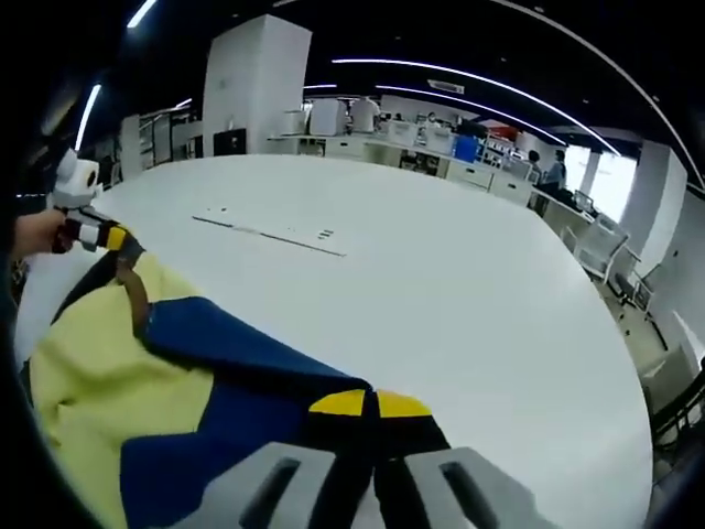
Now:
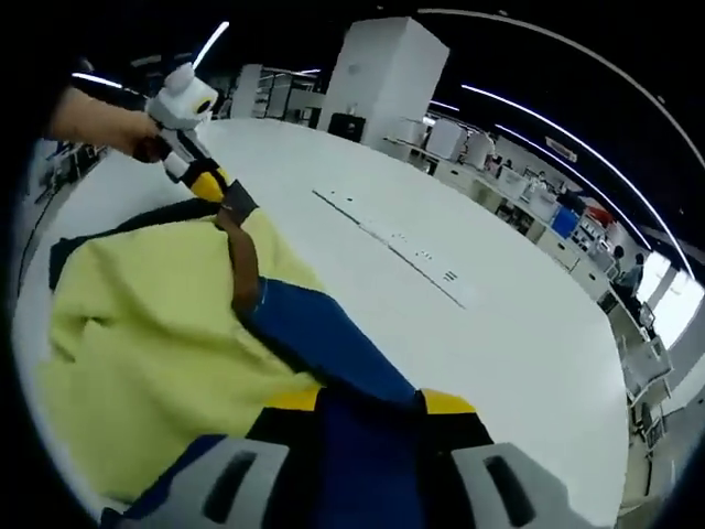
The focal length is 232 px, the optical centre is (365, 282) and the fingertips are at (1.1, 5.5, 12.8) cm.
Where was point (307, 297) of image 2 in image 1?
[185, 304]
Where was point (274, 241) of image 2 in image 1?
[160, 272]
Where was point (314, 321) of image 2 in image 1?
[194, 321]
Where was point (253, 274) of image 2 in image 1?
[144, 304]
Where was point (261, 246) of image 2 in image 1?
[148, 279]
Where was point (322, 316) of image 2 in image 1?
[199, 315]
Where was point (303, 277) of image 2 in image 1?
[182, 290]
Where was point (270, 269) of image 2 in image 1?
[157, 295]
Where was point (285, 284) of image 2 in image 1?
[168, 301]
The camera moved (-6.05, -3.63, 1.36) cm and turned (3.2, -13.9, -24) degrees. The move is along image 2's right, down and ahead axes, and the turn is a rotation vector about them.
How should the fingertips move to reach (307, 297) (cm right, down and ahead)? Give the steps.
Match in image 1: (185, 304)
Lens distortion: too large to triangulate
Depth by eye ≈ 15.8 cm
Right of the camera = (x − centre x) × depth / focal length = (307 − 365) × 15.8 / 232 = -4.0 cm
Down from the camera = (y − centre y) × depth / focal length = (297 − 282) × 15.8 / 232 = 1.0 cm
Offset = (right, down, depth) − fingertips = (-4.0, 1.0, 15.8) − (1.1, 5.5, 12.8) = (-5.1, -4.5, 3.0) cm
Would closing now pinch that exact spot? no
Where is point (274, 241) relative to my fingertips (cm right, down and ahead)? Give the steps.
Match in image 1: (160, 272)
Lens distortion: too large to triangulate
Depth by eye ≈ 20.0 cm
Right of the camera ≈ -8.3 cm
Down from the camera ≈ -3.7 cm
Offset = (right, down, depth) − fingertips = (-8.3, -3.7, 20.0) − (1.1, 5.5, 12.8) = (-9.4, -9.2, 7.2) cm
Would closing now pinch that exact spot? no
